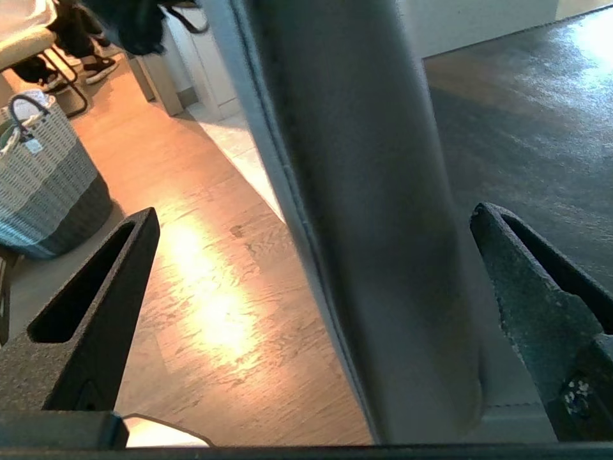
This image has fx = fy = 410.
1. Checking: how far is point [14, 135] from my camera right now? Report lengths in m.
1.011 m
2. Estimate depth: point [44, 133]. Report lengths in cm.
108.4 cm
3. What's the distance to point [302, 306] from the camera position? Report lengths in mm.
906 mm
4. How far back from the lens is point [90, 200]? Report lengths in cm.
125.3 cm
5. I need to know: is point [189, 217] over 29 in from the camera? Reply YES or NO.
YES
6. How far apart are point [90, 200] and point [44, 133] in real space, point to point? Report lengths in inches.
9.6 in
